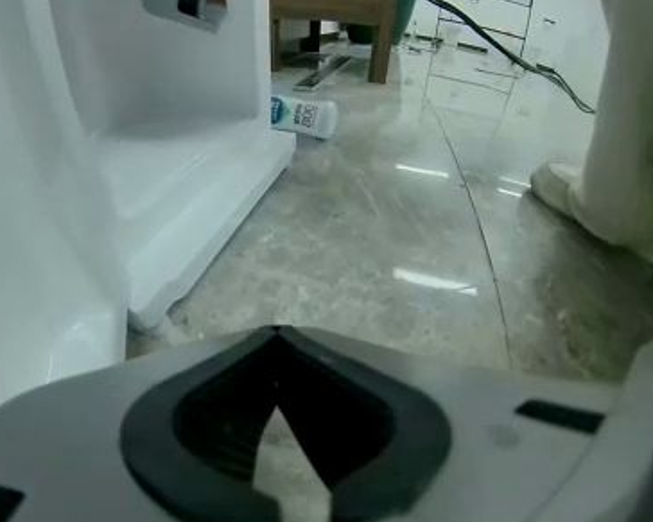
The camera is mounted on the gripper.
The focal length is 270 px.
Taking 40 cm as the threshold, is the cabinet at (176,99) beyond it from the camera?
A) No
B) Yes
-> A) No
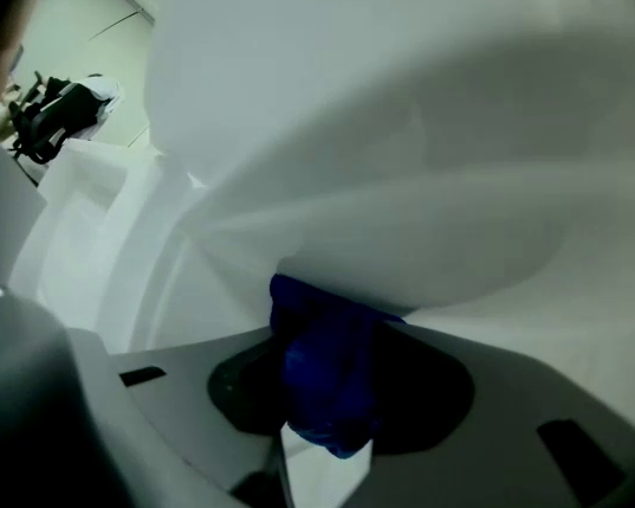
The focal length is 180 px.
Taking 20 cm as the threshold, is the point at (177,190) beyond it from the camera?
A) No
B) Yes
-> A) No
